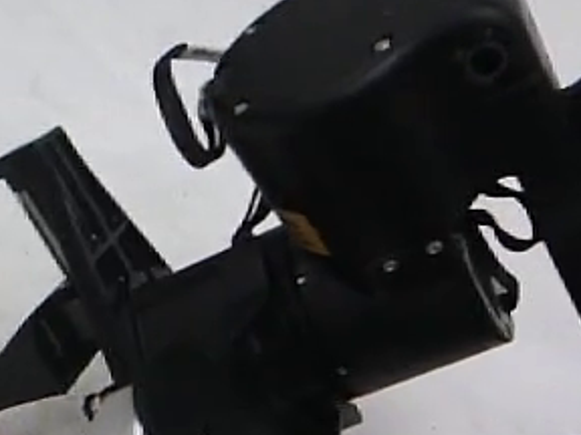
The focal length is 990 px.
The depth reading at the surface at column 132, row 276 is 29.6 centimetres.
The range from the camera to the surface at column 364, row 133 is 24.7 centimetres.
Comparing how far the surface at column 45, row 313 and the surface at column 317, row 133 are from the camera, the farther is the surface at column 45, row 313.
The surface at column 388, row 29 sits 24.9 centimetres from the camera.
